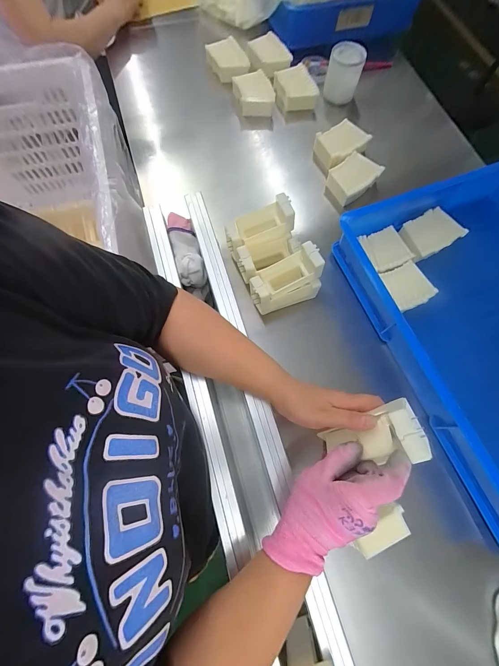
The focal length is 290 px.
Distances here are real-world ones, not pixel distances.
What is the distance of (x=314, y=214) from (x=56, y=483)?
1.15 metres

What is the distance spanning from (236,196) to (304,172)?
34.3 centimetres

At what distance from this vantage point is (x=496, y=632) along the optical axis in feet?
1.35

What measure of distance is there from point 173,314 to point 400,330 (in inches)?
16.13

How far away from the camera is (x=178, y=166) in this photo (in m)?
1.18

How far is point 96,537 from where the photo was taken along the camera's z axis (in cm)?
18.5

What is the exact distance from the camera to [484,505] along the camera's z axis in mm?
454

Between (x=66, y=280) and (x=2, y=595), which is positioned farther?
(x=66, y=280)

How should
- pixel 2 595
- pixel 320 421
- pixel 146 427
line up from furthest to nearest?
pixel 320 421 > pixel 146 427 > pixel 2 595

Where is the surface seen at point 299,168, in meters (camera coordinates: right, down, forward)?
(0.168, -0.548, 0.974)

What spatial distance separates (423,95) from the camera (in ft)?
3.87

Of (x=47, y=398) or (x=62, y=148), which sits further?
(x=62, y=148)

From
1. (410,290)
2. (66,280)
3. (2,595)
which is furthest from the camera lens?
(410,290)

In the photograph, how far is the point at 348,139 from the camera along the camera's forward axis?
677 mm

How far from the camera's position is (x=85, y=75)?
585 mm

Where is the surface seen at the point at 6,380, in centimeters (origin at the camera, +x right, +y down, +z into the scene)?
(-13.4, 2.6, 16.1)

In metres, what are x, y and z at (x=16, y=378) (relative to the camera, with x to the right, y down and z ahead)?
(-0.131, 0.026, 0.165)

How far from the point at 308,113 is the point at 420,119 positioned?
2.823 ft

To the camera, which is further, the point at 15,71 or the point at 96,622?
the point at 15,71

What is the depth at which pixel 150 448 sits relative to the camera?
0.773 ft

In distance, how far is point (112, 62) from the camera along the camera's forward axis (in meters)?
0.92

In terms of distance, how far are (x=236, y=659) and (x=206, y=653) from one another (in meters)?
0.03

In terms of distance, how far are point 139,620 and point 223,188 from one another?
4.133 feet
